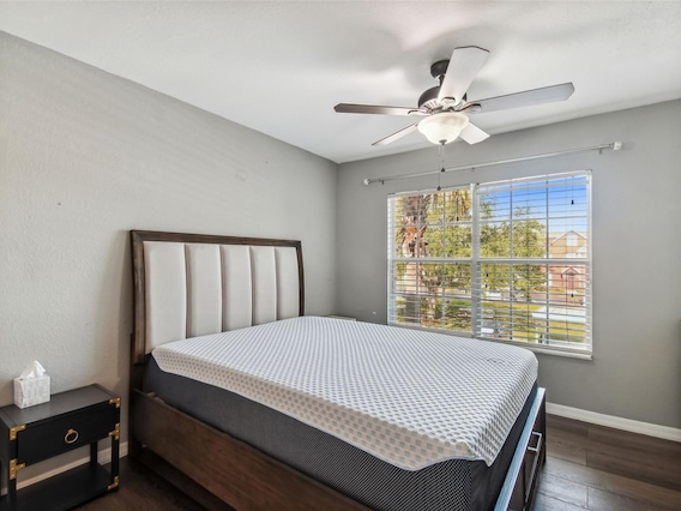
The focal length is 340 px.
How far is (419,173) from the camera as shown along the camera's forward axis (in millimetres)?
3658

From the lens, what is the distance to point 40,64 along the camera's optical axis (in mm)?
1948

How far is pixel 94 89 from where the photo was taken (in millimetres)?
2157

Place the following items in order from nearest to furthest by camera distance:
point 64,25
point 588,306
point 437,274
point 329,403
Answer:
point 329,403
point 64,25
point 588,306
point 437,274

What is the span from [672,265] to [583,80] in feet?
4.89

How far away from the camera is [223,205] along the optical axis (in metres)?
2.94

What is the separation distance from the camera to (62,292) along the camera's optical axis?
2.03 m

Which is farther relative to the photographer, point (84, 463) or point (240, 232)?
point (240, 232)

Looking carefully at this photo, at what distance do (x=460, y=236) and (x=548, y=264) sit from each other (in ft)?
2.64

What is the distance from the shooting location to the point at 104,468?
2.10m

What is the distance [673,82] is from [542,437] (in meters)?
2.46

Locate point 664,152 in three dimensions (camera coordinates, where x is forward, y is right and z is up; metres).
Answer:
(2.55, 2.39, 0.76)

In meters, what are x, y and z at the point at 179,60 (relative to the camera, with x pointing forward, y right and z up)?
(2.06, -0.97, 1.17)

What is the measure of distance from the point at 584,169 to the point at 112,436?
382cm

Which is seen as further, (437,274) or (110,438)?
(437,274)

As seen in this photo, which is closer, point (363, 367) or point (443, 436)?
point (443, 436)

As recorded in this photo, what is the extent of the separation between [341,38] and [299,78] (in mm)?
489

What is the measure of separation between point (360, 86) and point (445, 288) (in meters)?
2.14

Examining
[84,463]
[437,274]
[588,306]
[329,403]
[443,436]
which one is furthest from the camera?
[437,274]

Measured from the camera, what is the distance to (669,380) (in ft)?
8.30

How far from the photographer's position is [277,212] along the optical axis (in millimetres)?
3474

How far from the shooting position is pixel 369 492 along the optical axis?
123cm

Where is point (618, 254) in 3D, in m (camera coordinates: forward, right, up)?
(2.70, 2.17, 0.00)
